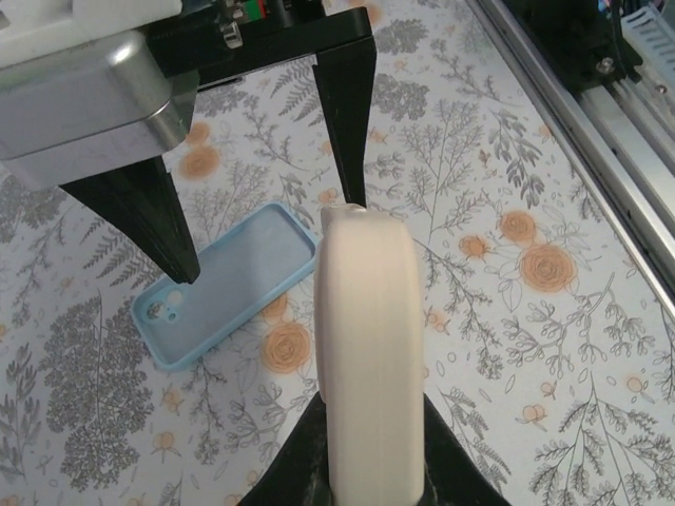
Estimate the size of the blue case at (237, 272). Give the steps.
Real span ≈ 15.3 cm
Edge pixels: (146, 343), (301, 225)
Apparent span = √((301 − 146)² + (343 − 225)²) = 195 px
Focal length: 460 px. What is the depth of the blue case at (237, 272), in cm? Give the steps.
Depth = focal length × real span ÷ apparent span = 460 × 15.3 ÷ 195 = 36.1 cm
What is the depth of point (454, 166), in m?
0.40
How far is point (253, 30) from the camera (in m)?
0.15
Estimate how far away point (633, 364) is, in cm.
29.9
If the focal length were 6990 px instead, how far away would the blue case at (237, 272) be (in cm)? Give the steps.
Depth = focal length × real span ÷ apparent span = 6990 × 15.3 ÷ 195 = 548.4 cm
